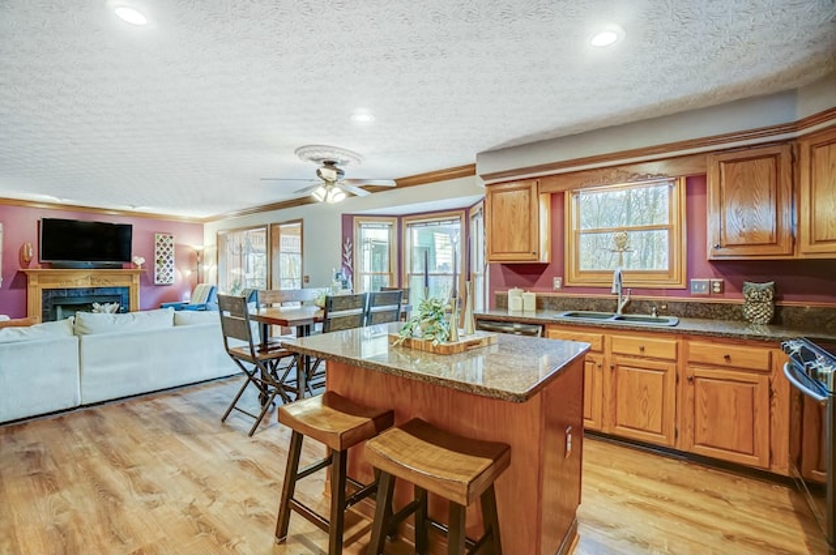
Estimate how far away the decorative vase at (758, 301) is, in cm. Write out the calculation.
Endpoints: (758, 282), (758, 325)
True size ≈ 29.7 cm
Apparent size = 325 − 282 = 43 px
Focal length ≈ 390 px
Distance = focal length × true size ÷ apparent size = 390 × 29.7 ÷ 43 = 269.4 cm
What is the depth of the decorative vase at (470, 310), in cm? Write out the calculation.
Endpoints: (470, 280), (470, 334)
True size ≈ 27.2 cm
Apparent size = 334 − 280 = 54 px
Distance = focal length × true size ÷ apparent size = 390 × 27.2 ÷ 54 = 196.4 cm
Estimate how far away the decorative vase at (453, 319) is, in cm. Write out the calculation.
Endpoints: (454, 297), (453, 342)
True size ≈ 21.7 cm
Apparent size = √((454 − 453)² + (342 − 297)²) = 45 px
Distance = focal length × true size ÷ apparent size = 390 × 21.7 ÷ 45 = 188.1 cm
